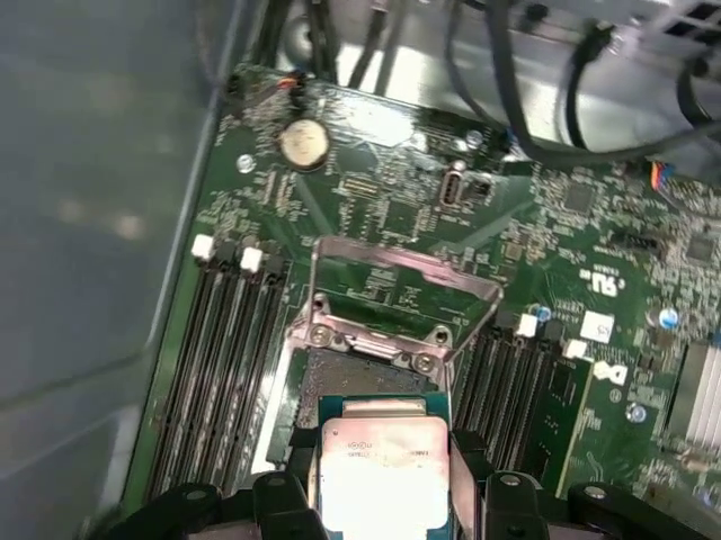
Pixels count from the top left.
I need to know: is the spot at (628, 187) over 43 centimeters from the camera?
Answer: No.
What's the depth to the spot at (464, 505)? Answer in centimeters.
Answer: Close to 12.4 centimeters.
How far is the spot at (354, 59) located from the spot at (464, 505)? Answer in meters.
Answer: Looks like 0.194 meters.
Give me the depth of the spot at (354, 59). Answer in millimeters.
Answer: The camera is 214 millimeters from the spot at (354, 59).
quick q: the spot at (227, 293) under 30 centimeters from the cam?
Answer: Yes.
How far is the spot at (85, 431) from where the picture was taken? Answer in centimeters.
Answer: About 16.0 centimeters.
